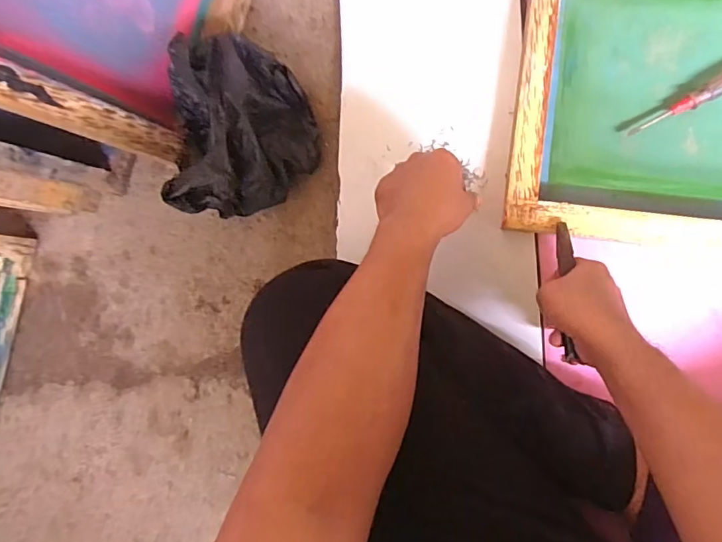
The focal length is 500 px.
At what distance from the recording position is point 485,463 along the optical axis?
19.47 inches

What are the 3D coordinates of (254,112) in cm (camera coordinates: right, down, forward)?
(-11.5, -17.7, 55.3)

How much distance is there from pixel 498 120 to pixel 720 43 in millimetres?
272

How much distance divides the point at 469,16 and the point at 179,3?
1.141 ft

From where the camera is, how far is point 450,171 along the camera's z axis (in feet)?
1.596

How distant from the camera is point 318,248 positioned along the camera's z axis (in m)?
0.640

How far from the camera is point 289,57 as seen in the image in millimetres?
645

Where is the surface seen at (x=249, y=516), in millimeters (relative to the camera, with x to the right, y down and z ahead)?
(-64, 146, 323)

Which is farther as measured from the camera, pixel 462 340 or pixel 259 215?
pixel 259 215

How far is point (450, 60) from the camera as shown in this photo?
597 millimetres

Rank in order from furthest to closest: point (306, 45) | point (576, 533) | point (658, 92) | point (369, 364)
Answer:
point (306, 45) → point (658, 92) → point (576, 533) → point (369, 364)

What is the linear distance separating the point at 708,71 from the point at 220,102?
21.71 inches

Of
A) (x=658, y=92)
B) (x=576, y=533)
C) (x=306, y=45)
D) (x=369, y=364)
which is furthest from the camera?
(x=306, y=45)

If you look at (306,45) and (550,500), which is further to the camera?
(306,45)

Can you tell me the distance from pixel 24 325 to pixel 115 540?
291 mm

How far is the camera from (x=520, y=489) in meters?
0.485

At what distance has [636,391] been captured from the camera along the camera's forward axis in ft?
1.263

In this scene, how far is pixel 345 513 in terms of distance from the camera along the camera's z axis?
1.103 feet

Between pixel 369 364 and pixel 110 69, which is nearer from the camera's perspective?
pixel 369 364

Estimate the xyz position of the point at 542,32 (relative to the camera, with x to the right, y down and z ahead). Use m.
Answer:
(0.210, -0.275, 0.530)

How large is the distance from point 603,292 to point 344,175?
32.9 cm

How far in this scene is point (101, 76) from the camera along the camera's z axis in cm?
54.4

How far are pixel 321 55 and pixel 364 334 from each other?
0.414 m
